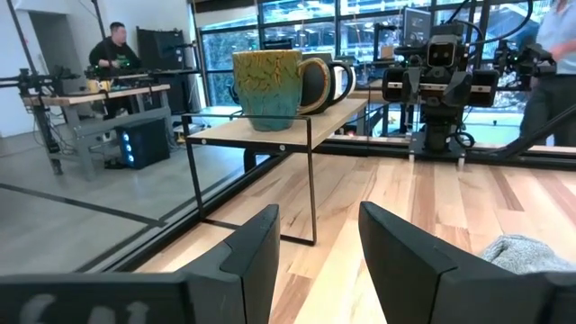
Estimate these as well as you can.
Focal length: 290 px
What's the distance to the dark mug seen at [312, 72] from the camera position?
=> 40.6 cm.
The grey cloth seen at [518, 253] right of the gripper?
=> Yes.
Estimate how much forward motion is left before the fingertips come level with the grey cloth seen at [518, 253].
=> 17.3 cm.
